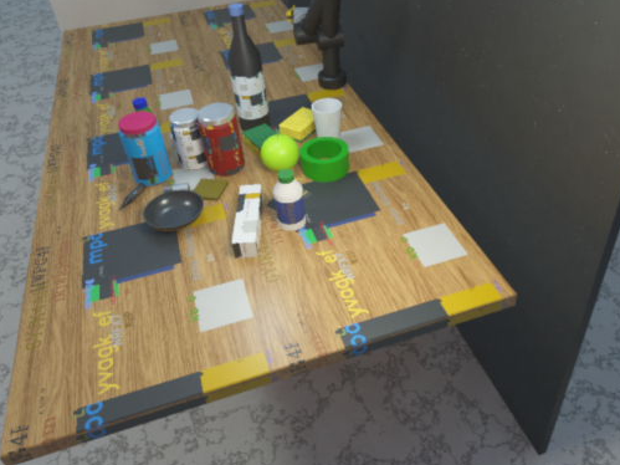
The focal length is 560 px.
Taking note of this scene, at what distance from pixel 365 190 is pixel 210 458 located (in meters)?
0.76

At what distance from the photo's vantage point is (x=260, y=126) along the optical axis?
1.32 metres

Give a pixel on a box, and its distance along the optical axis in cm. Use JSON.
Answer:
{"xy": [247, 221], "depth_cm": 105.8}

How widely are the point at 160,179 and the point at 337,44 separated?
22.77 inches

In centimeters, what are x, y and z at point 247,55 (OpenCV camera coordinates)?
(-13.9, -39.7, 124.2)

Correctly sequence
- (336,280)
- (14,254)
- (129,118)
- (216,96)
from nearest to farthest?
1. (336,280)
2. (129,118)
3. (216,96)
4. (14,254)

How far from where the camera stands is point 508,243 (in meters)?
1.20

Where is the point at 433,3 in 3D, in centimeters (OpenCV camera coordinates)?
(27.9, -52.0, 123.2)

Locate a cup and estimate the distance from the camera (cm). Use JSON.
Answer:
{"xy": [327, 119], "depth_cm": 121.9}

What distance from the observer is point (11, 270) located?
6.482 ft

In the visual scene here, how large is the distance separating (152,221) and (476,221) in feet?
2.40

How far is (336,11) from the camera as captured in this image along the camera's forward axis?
52.67 inches

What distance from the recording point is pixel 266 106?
134.7 centimetres

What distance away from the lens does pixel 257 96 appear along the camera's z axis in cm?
130.8

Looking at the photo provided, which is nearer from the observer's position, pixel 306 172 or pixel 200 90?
pixel 306 172

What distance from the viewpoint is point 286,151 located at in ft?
3.89

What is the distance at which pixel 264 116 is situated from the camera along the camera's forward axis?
1351 millimetres

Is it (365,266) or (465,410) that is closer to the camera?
(365,266)

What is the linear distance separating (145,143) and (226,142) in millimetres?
163

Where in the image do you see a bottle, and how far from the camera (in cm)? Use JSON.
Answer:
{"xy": [288, 202], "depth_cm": 104.0}
